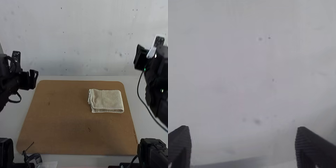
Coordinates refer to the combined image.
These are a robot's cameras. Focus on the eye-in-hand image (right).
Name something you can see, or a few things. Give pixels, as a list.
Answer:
- pale wall (237, 70)

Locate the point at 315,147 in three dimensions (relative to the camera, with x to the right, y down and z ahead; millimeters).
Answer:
(27, 27, 74)

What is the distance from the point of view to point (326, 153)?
0.209ft

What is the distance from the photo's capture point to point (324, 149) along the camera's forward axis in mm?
66

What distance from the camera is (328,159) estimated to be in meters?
0.06

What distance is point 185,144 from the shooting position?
95 mm

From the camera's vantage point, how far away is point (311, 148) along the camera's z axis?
7.9 cm

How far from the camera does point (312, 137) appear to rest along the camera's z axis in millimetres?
79

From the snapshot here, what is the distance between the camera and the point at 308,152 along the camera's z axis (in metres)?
0.08

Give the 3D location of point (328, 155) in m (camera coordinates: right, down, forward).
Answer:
(0.029, 0.026, 0.062)

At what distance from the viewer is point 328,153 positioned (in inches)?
2.44
